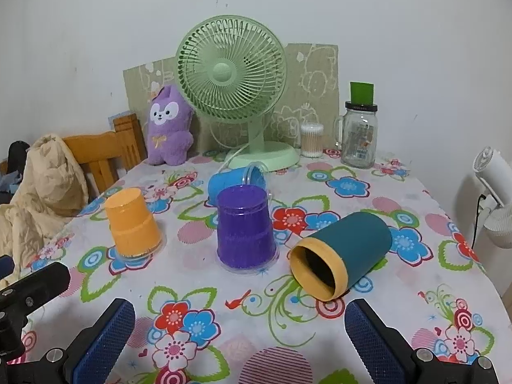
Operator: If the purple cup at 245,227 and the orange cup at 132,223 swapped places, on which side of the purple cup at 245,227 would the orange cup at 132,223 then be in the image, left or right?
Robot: right
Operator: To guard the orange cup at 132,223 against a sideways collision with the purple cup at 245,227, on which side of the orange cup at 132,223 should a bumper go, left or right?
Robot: right
